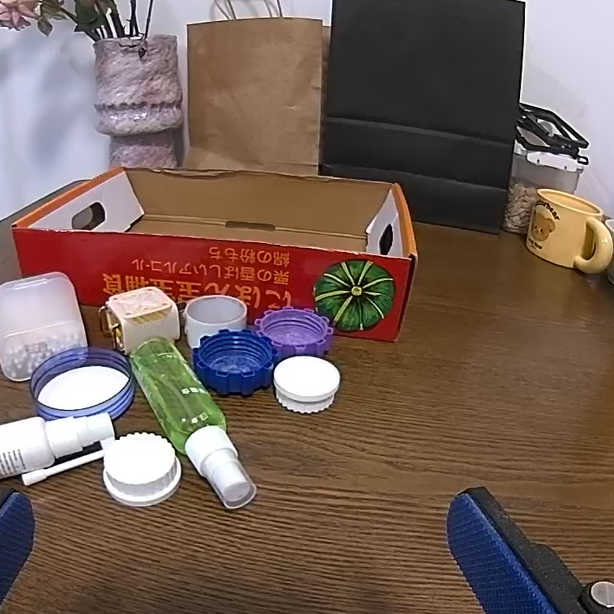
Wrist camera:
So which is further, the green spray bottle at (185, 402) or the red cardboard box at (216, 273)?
the red cardboard box
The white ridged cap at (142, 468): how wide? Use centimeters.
4.0cm
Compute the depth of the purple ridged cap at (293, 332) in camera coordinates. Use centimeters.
34.5cm
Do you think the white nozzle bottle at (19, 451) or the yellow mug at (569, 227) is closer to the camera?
the white nozzle bottle
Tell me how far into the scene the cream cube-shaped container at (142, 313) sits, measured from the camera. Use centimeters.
33.5cm
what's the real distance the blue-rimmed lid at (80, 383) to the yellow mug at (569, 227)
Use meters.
0.556m
